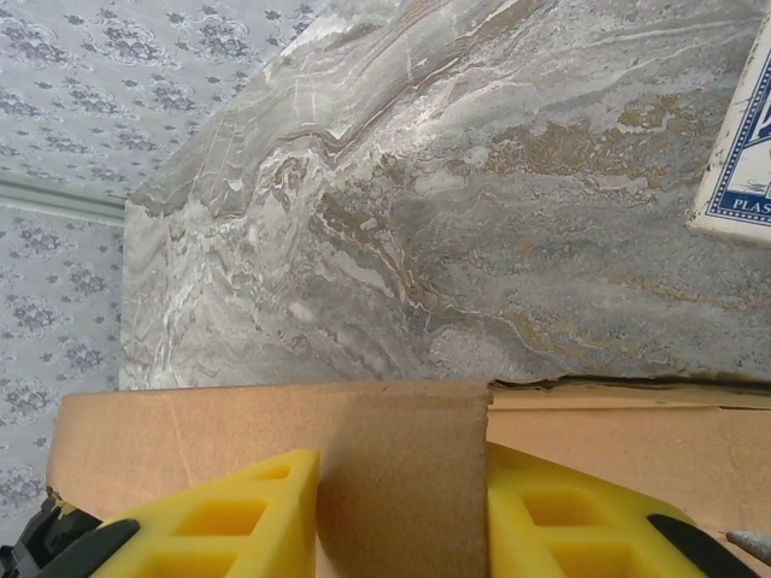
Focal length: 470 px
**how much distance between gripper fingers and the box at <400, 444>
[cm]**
roughly 1.7 centimetres

